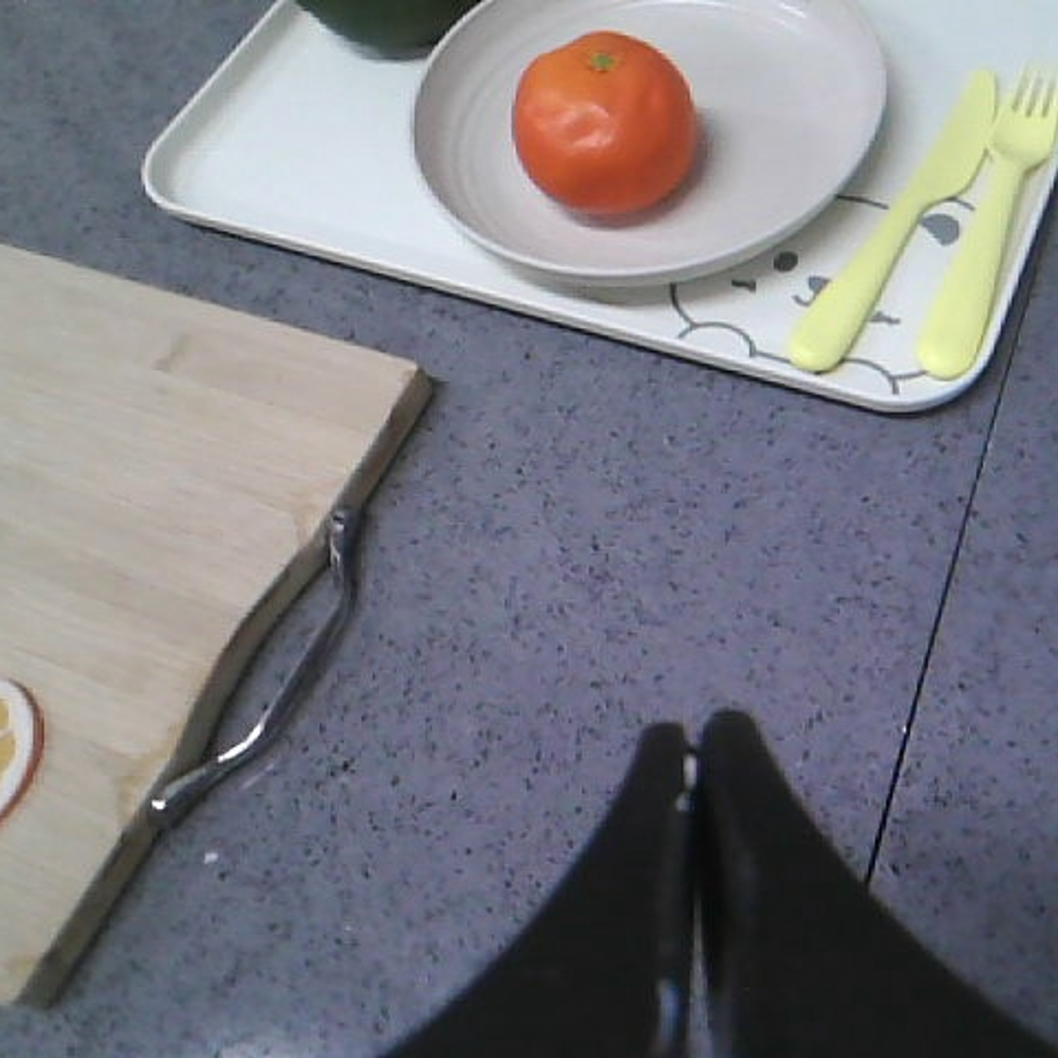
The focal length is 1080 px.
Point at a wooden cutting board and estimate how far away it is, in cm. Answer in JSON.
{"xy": [124, 510], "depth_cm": 38.9}
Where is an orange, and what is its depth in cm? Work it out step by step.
Pixel: (605, 124)
Edges: (517, 156), (691, 98)
Size in pixels = sqrt((691 - 517)**2 + (156 - 98)**2) = 183 px
True size ~ 7.1 cm
Distance = focal length * true size / size in pixels = 1080 * 7.1 / 183 = 41.9 cm
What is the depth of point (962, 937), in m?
0.306
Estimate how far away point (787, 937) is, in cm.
7.3
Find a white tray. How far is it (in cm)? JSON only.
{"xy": [281, 157], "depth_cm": 49.6}
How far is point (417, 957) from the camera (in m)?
0.318
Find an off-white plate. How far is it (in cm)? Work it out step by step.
Pixel: (796, 87)
Edges: (415, 143), (871, 143)
Size in pixels = 871 - 415 = 456 px
True size ~ 19.0 cm
Distance = focal length * true size / size in pixels = 1080 * 19.0 / 456 = 45.0 cm
